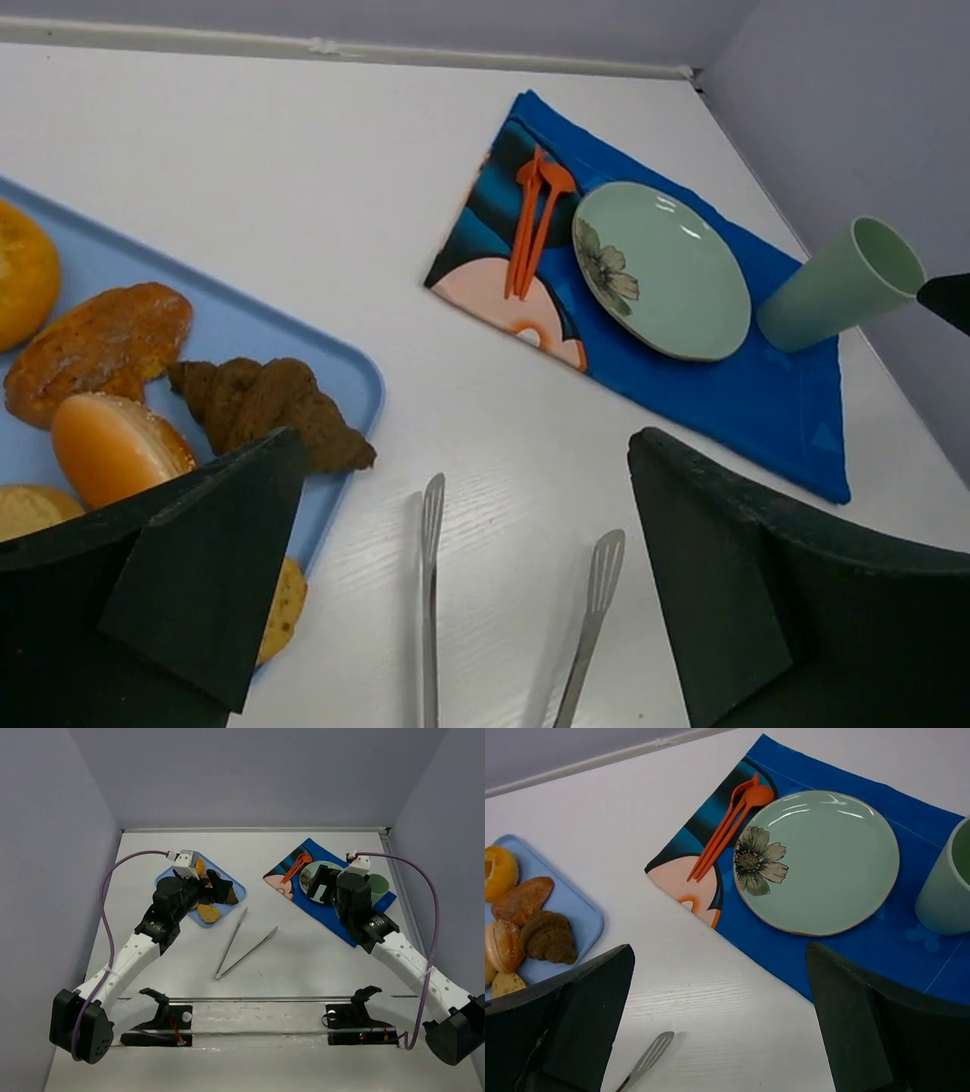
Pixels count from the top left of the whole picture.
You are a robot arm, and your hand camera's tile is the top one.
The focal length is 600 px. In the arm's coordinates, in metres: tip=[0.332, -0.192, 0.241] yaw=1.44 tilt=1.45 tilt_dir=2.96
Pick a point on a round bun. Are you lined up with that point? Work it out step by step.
Round bun: at (113, 447)
Spot straight below the gripper: (321, 602)
Error right in the picture ≈ -0.113 m
Error up in the picture ≈ 0.052 m
Picture right, in the arm's axes = (cos(yaw), sin(yaw)) = (cos(1.44), sin(1.44)) = (0.130, 0.991)
Picture up, in the arm's axes = (-sin(yaw), cos(yaw)) = (-0.991, 0.130)
Move = error right × picture right + error up × picture up = -0.113 × (0.130, 0.991) + 0.052 × (-0.991, 0.130) = (-0.066, -0.105) m
New position = tip + move = (0.332, -0.192) + (-0.066, -0.105) = (0.266, -0.297) m
Distance to move = √((-0.066)² + (-0.105)²) = 0.124 m
Lined up (within 0.02 m)? 0.124 ≥ 0.02, so no
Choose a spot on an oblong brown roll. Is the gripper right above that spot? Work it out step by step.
Oblong brown roll: at (97, 349)
Spot straight below the gripper: (321, 602)
Error right in the picture ≈ -0.140 m
Error up in the picture ≈ 0.113 m
Picture right, in the arm's axes = (cos(yaw), sin(yaw)) = (cos(1.44), sin(1.44)) = (0.130, 0.991)
Picture up, in the arm's axes = (-sin(yaw), cos(yaw)) = (-0.991, 0.130)
Move = error right × picture right + error up × picture up = -0.140 × (0.130, 0.991) + 0.113 × (-0.991, 0.130) = (-0.130, -0.124) m
New position = tip + move = (0.332, -0.192) + (-0.130, -0.124) = (0.202, -0.316) m
Distance to move = √((-0.130)² + (-0.124)²) = 0.180 m
Lined up (within 0.02 m)? 0.180 ≥ 0.02, so no
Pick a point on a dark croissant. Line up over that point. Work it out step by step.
Dark croissant: at (273, 402)
Spot straight below the gripper: (321, 602)
Error right in the picture ≈ -0.047 m
Error up in the picture ≈ 0.088 m
Picture right, in the arm's axes = (cos(yaw), sin(yaw)) = (cos(1.44), sin(1.44)) = (0.130, 0.991)
Picture up, in the arm's axes = (-sin(yaw), cos(yaw)) = (-0.991, 0.130)
Move = error right × picture right + error up × picture up = -0.047 × (0.130, 0.991) + 0.088 × (-0.991, 0.130) = (-0.093, -0.035) m
New position = tip + move = (0.332, -0.192) + (-0.093, -0.035) = (0.239, -0.227) m
Distance to move = √((-0.093)² + (-0.035)²) = 0.099 m
Lined up before moving (within 0.02 m)? 0.099 ≥ 0.02, so no
